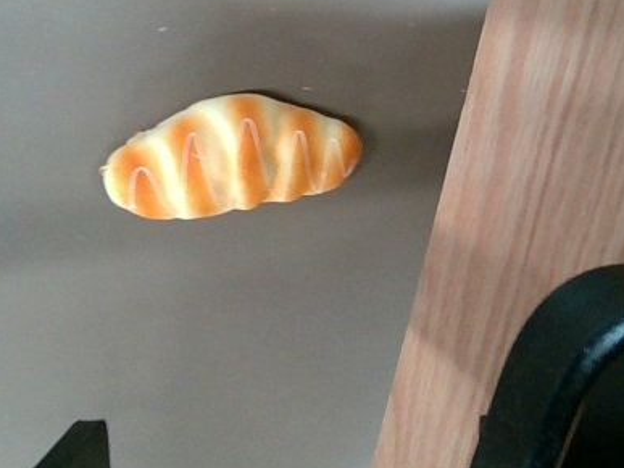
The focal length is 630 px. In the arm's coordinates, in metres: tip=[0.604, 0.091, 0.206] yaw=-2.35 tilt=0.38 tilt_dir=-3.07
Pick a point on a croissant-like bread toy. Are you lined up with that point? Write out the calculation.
Croissant-like bread toy: pixel (236, 152)
Where the gripper would land: (212, 172)
Offset right in the image ~ 0.013 m
Offset up in the image ~ 0.009 m
Image right, in the arm's axes = (cos(yaw), sin(yaw)) = (cos(-2.35), sin(-2.35)) = (-0.703, -0.711)
Image up, in the arm's axes = (-sin(yaw), cos(yaw)) = (0.711, -0.703)
Move = offset right * image right + offset up * image up = 0.013 * (-0.703, -0.711) + 0.009 * (0.711, -0.703) = (-0.003, -0.016) m
New position = tip + move = (0.604, 0.091) + (-0.003, -0.016) = (0.601, 0.075) m
Length of the move = sqrt((-0.003)**2 + (-0.016)**2) = 0.016 m
Lined up (within 0.02 m)? 0.016 < 0.02, so yes
